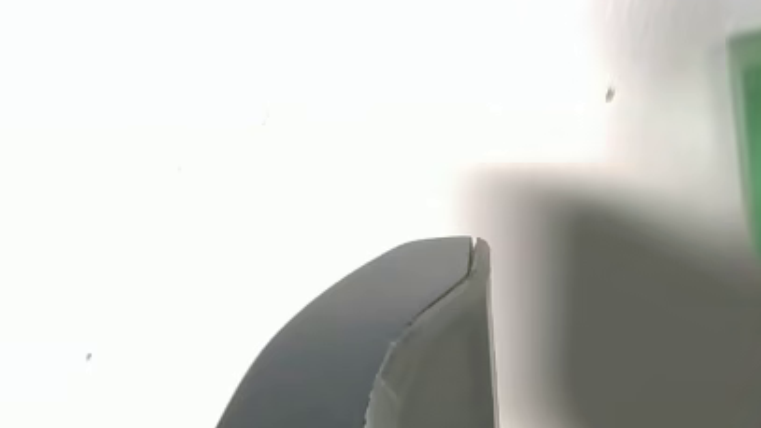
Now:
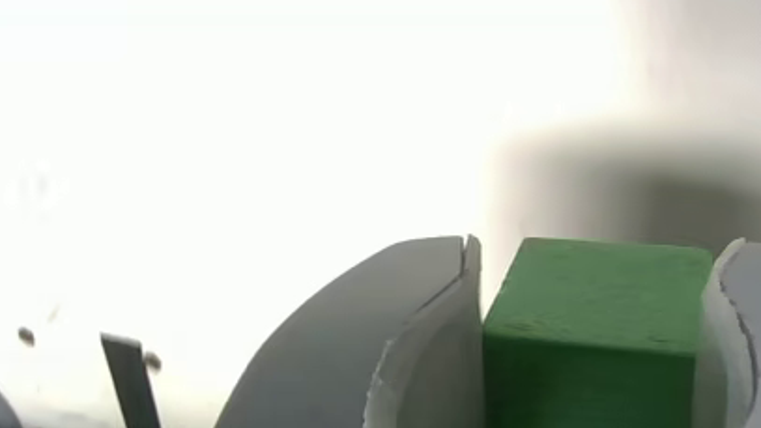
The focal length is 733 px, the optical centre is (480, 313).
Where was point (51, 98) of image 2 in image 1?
[122, 286]
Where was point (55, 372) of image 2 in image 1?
out of view
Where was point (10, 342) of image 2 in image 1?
out of view
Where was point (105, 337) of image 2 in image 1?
out of view
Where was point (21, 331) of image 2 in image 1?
out of view
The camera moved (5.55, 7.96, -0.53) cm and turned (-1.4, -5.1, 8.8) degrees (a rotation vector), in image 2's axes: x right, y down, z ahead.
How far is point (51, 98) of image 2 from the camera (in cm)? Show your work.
Match in image 1: (122, 286)
Lens distortion: small
With the camera's turn undone = (122, 286) rotated by (1.4, 5.1, -8.8) degrees = (198, 318)
Disparity in y = 318 - 98 = 220 px
Pixels from centre = 318 - 313 = 5 px
Depth = (focal length · move down - pixels from centre · move ahead) / disparity = (733 · 7.96 - 5 · (-0.53)) / 220 = (5834.68 - (-2.65)) / 220 = 5837.33 / 220 = 26.5 cm
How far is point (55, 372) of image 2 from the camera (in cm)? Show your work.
Match in image 1: out of view, so can't triangulate
Estimated depth ≈ 34.3 cm
